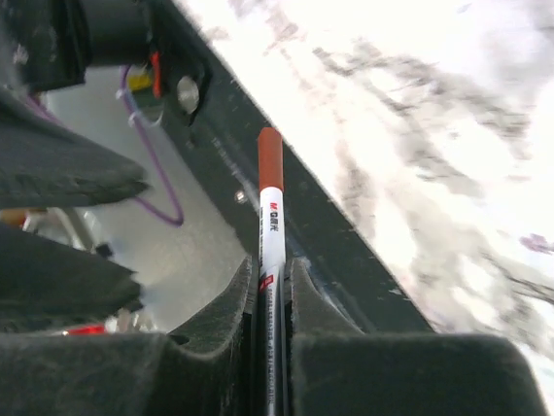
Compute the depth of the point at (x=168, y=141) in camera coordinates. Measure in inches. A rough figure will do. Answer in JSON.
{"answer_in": 16}
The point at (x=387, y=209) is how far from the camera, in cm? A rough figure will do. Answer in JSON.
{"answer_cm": 23}
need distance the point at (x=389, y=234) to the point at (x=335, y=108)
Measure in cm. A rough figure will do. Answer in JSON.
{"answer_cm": 8}
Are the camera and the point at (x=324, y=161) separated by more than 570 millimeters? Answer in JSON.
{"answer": false}
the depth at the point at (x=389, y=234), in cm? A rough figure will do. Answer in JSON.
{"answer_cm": 23}
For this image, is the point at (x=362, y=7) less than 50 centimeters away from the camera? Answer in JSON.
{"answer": true}
